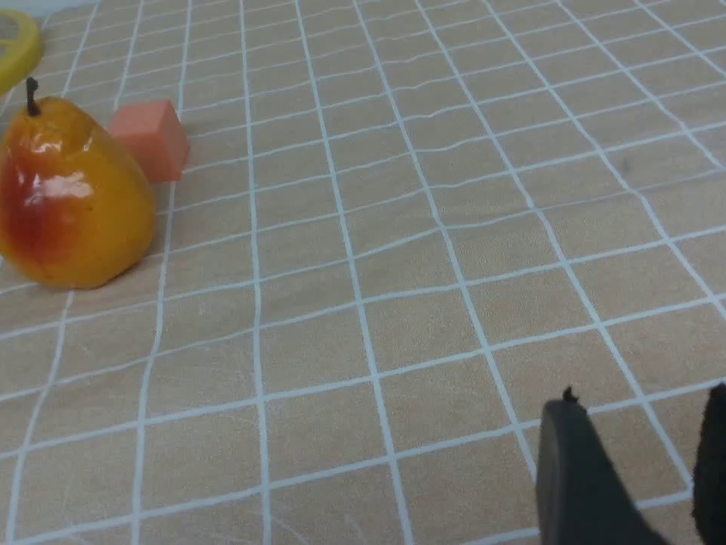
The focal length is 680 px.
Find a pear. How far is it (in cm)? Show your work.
Position in the image: (69, 200)
Edges: (39, 283), (102, 128)
Span in pixels = sqrt((102 - 39)^2 + (283 - 128)^2) = 167 px
Actual span ≈ 8.6 cm
Distance from the camera = focal length * actual span / span in pixels = 680 * 8.6 / 167 = 35.0 cm
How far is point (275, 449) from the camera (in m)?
0.278
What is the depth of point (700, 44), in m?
0.457
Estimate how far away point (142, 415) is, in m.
0.301
